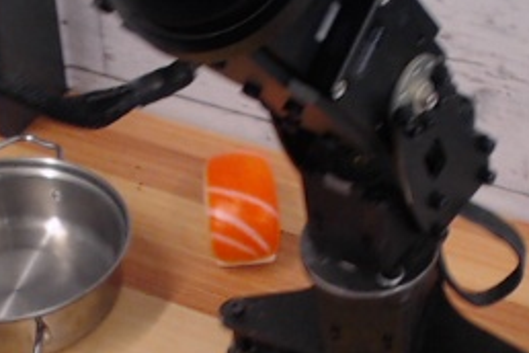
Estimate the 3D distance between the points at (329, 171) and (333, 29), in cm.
6.0
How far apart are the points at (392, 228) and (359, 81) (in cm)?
6.5
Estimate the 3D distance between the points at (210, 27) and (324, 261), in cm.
12.8
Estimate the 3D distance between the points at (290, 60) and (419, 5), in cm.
4.2
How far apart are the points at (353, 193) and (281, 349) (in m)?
0.093
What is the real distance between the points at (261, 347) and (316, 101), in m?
0.149
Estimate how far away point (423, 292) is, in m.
0.385
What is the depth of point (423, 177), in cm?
32.1
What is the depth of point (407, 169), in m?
0.311
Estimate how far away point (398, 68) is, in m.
0.292
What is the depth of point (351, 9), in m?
0.276
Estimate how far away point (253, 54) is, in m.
0.257
